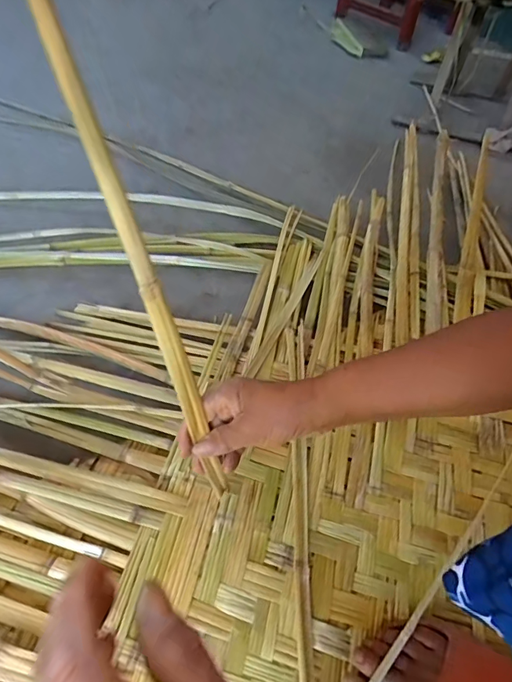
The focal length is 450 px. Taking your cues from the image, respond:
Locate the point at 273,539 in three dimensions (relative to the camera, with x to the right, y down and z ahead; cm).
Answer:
(1.7, 19.8, 45.0)

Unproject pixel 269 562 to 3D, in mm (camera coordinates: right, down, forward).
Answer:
(13, 215, 439)

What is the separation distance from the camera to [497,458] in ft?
1.729

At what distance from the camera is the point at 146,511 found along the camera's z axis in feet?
1.463

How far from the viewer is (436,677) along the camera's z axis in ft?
1.238

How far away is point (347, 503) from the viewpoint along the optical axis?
18.78 inches

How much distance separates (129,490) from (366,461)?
0.846 ft

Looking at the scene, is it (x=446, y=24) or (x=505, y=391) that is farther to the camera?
(x=446, y=24)

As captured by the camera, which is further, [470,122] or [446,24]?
[446,24]

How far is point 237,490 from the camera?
0.473m

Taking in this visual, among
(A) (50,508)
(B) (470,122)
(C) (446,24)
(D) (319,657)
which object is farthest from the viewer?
(C) (446,24)

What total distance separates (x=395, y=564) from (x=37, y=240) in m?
0.675

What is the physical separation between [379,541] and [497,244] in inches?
23.20

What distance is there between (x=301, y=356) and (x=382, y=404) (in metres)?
0.225

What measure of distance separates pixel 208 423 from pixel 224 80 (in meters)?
1.043

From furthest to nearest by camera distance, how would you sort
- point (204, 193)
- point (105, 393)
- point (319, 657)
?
point (204, 193) > point (105, 393) > point (319, 657)

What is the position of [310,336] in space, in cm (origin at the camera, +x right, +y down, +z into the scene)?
(7.3, -0.6, 60.5)

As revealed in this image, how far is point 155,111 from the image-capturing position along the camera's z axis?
41.51 inches

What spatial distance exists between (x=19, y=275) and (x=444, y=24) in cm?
156.0

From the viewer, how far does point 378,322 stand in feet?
2.134

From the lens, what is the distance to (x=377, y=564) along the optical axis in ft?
1.482

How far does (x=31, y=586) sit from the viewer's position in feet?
1.327

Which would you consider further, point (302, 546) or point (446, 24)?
point (446, 24)
